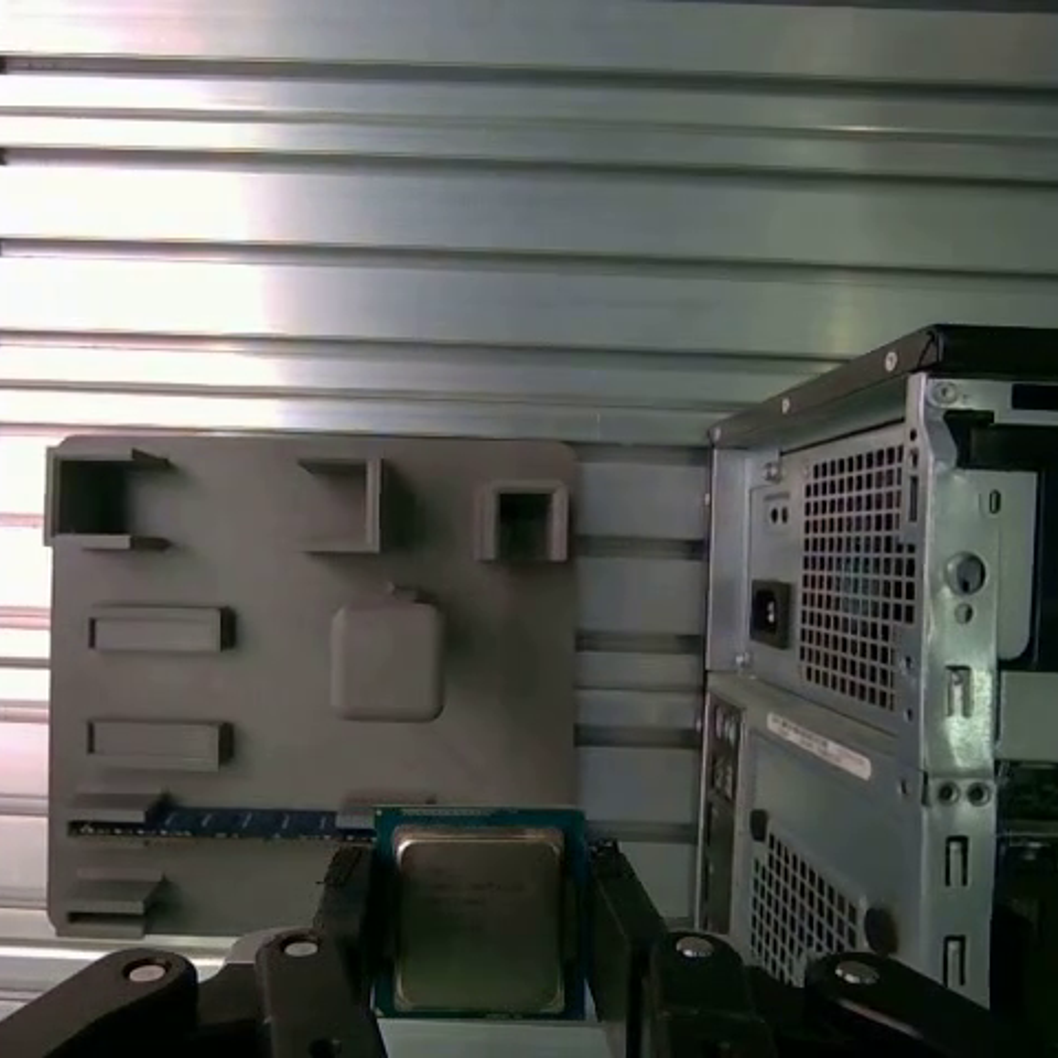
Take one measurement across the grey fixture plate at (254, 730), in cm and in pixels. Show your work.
True size ≈ 21.7 cm
Edge pixels: (52, 685), (573, 687)
Size in the image = √((573 - 52)² + (687 - 685)²) = 521 px
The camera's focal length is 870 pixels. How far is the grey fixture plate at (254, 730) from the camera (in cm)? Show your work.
Depth = focal length × true size / size in the image = 870 × 21.7 / 521 = 36.2 cm
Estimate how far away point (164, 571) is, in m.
0.364
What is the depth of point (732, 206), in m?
0.369
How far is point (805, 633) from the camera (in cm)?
29.9
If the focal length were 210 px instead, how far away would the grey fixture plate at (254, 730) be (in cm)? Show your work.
Depth = focal length × true size / size in the image = 210 × 21.7 / 521 = 8.7 cm
